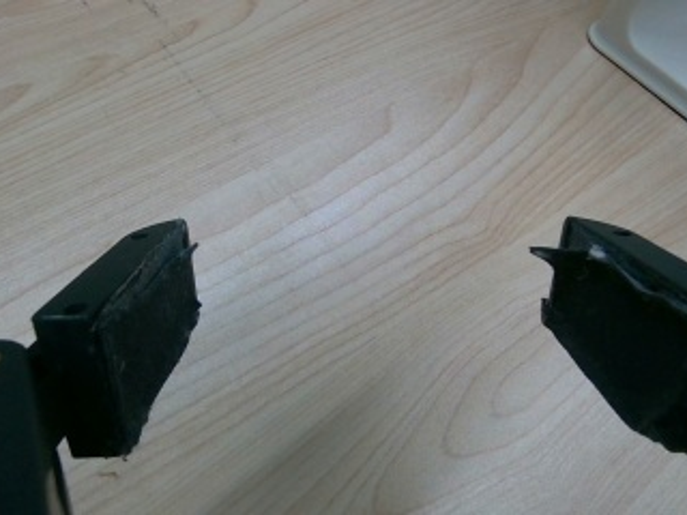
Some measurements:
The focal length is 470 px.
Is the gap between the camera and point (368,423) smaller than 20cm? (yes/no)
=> yes
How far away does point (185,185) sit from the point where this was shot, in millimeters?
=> 187mm
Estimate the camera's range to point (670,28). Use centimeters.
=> 23.9cm
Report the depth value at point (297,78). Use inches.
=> 8.6in
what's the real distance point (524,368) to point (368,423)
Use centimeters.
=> 6.0cm
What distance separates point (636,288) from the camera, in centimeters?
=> 8.0cm
